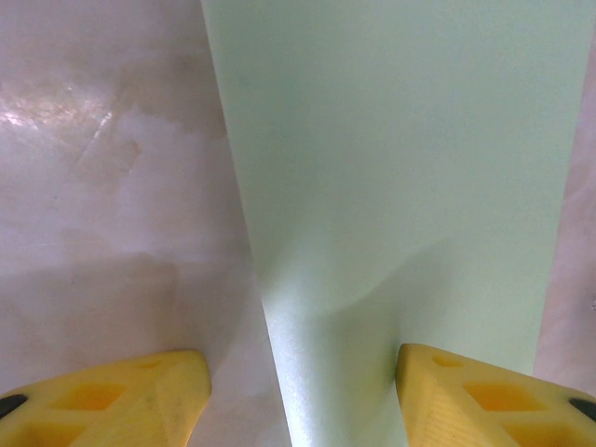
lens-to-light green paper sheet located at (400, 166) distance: 3.3in.
